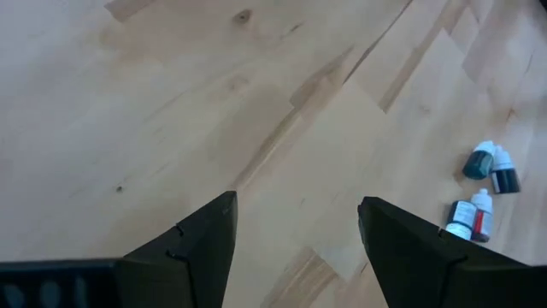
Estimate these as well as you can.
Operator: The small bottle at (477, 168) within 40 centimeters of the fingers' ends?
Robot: yes
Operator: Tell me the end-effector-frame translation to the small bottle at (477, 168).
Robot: right 17.1 centimeters / down 3.9 centimeters / forward 13.3 centimeters
